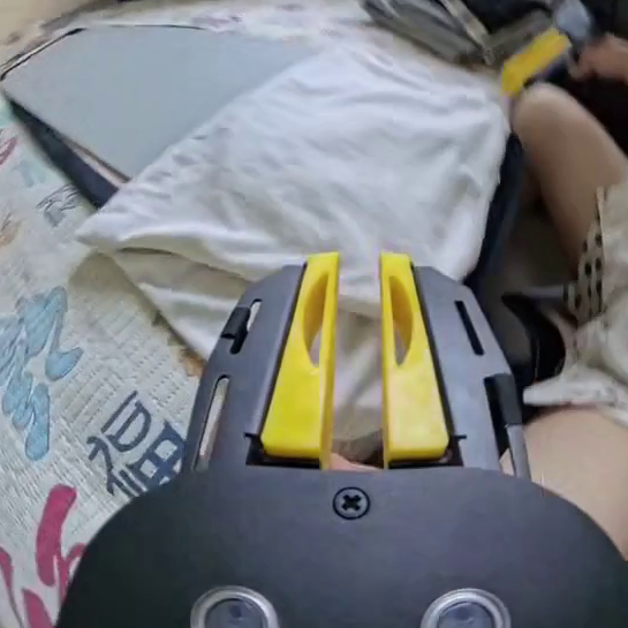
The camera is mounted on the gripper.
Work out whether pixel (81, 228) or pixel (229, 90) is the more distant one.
pixel (229, 90)
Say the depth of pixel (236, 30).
around 78.7 centimeters
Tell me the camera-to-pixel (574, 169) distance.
around 52.4 centimeters
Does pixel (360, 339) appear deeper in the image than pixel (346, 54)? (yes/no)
no
